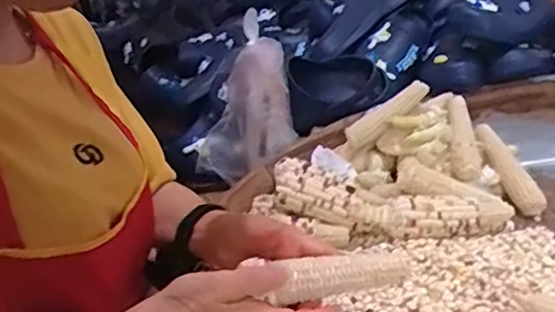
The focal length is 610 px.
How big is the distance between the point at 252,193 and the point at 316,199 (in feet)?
0.38

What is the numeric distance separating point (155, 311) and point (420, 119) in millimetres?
554

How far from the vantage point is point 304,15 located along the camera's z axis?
1392 millimetres

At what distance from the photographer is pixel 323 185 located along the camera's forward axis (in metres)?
0.79

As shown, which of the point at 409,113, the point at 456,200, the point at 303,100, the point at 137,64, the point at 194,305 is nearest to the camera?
the point at 194,305

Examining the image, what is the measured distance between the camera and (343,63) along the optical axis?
1066mm

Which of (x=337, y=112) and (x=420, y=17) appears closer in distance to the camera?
(x=337, y=112)

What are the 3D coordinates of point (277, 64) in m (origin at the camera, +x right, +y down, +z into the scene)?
(0.000, -0.129, 0.864)

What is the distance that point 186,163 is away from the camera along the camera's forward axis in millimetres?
1072

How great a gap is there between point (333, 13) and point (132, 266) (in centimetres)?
76.1

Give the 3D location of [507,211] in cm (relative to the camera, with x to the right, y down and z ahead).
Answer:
(29.5, 7.1, 76.9)

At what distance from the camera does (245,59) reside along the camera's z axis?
880 millimetres

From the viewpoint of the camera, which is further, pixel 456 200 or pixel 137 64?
pixel 137 64

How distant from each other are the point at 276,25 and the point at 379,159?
0.65 metres

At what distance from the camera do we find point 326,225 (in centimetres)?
78.3

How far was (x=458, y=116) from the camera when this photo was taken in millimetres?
889

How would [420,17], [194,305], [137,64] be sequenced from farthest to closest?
[137,64] > [420,17] > [194,305]

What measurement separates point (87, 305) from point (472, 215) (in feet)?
1.52

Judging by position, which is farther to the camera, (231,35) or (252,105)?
(231,35)

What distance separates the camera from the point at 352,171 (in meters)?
0.86

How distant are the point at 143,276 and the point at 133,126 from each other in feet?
0.63

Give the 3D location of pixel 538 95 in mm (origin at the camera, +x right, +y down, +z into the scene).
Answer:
(468, -109, 1077)

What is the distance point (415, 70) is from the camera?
109.0 centimetres
